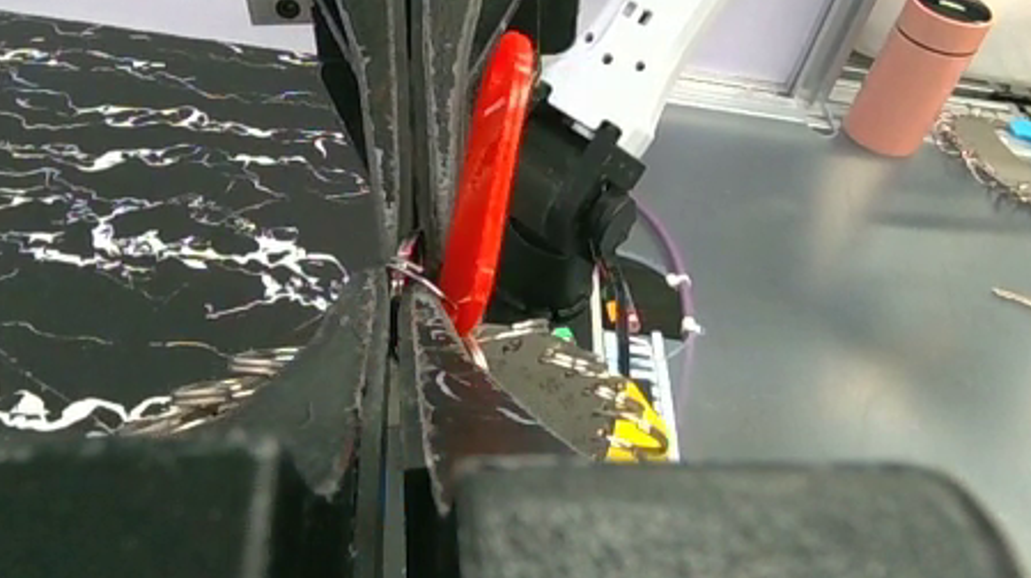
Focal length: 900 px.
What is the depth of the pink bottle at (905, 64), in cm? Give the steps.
Actual size ≈ 6.2 cm
Edge pixels: (880, 51), (951, 89)
Size in the image = √((951 - 880)² + (89 - 51)²) = 81 px
Depth = focal length × actual size / size in the image = 900 × 6.2 / 81 = 68.9 cm
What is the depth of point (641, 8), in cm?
48.8
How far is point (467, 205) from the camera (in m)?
0.153
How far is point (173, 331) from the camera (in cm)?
54.9
